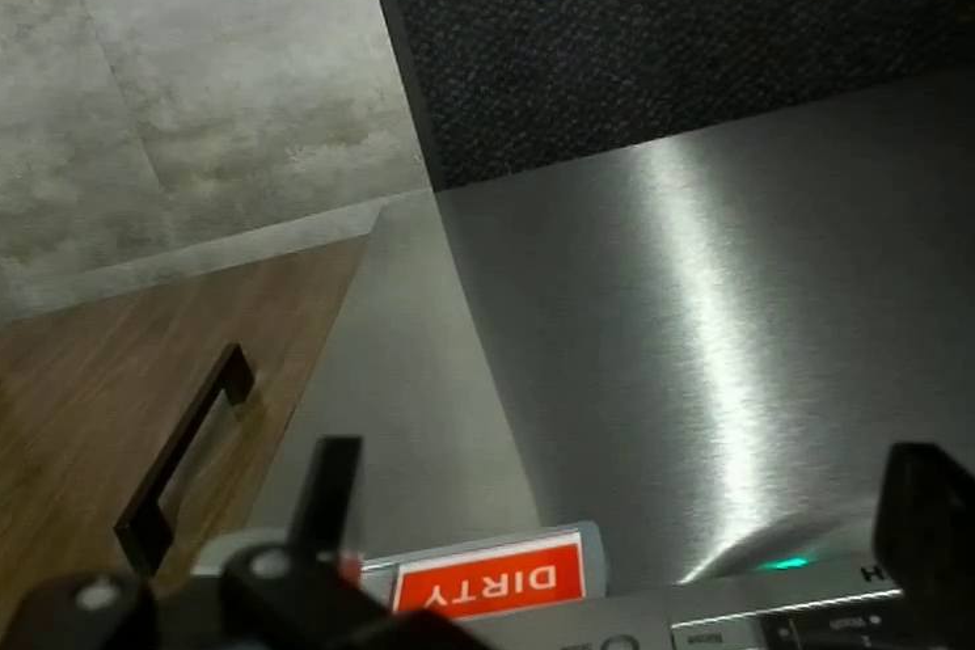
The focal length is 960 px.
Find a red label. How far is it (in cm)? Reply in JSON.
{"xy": [475, 587], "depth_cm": 39.0}
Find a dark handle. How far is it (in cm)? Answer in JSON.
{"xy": [143, 524], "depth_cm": 51.3}
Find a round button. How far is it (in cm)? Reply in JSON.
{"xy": [620, 646], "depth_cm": 33.0}
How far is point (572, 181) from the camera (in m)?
0.872
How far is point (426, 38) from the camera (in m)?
0.931
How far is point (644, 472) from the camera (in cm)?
44.1
